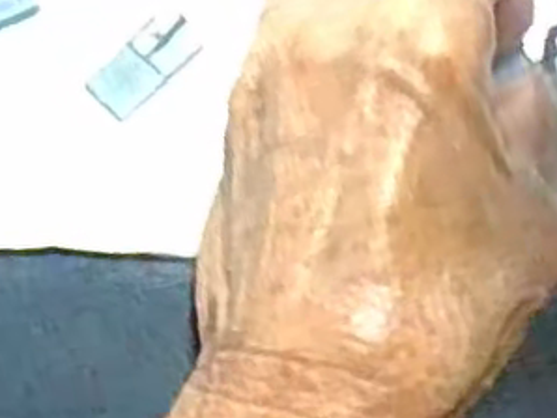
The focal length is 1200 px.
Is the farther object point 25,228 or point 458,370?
point 25,228

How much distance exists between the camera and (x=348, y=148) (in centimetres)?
20.5

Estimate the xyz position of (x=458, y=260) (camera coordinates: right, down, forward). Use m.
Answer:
(0.031, 0.009, 0.207)

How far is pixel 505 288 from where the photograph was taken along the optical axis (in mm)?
213

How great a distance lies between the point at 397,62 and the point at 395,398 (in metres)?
0.056

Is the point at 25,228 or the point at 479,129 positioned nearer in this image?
the point at 479,129

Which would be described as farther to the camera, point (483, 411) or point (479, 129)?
point (483, 411)

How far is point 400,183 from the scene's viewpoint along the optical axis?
8.04 inches

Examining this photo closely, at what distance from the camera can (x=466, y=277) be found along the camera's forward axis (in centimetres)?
20.7

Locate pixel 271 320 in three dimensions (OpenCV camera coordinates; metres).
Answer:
(-0.001, 0.019, 0.207)

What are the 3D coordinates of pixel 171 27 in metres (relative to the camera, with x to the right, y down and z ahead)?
(-0.024, -0.041, 0.272)

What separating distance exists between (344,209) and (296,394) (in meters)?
0.032

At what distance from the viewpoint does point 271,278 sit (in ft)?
0.683

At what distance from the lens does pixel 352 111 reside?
0.206 m

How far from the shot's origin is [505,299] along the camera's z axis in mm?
212

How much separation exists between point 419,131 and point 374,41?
0.68 inches

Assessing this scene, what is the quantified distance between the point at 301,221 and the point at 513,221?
0.040 meters

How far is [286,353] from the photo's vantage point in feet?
0.667

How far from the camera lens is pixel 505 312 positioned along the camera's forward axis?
0.212 metres

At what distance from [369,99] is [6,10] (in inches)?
4.10
